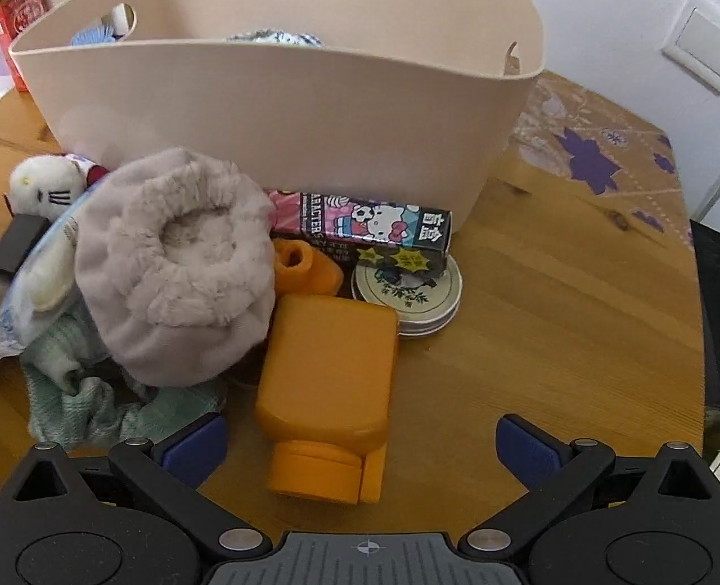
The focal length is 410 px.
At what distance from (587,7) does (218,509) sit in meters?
0.45

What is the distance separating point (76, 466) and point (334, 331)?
9.8 cm

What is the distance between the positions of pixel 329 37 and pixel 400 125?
0.21 m

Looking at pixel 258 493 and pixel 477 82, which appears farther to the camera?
pixel 258 493

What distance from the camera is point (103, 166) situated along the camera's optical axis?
0.20 meters

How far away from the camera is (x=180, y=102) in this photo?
157 millimetres

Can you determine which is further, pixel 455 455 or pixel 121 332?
pixel 455 455

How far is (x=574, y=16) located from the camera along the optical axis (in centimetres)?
29.4

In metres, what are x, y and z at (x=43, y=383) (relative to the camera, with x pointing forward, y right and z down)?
(0.113, -0.114, 0.032)

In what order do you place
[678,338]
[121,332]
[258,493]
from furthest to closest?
[678,338] > [258,493] > [121,332]

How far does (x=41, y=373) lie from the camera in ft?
0.37

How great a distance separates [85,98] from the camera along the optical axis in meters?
0.16

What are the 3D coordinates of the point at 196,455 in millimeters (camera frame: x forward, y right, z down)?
(94, -42, 42)

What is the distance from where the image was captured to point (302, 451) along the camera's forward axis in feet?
0.42

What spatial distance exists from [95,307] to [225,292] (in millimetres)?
48

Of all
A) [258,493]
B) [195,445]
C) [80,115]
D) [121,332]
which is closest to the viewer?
[195,445]

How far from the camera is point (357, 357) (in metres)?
0.14

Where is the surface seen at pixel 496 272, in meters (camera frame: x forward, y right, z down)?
(0.214, 0.073, -0.011)

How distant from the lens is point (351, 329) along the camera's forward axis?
0.487 ft

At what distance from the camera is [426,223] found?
17.0cm

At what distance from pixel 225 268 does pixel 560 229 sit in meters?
0.20

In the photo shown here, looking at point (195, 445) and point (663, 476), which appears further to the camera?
point (195, 445)

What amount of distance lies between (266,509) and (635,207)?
1.017 ft
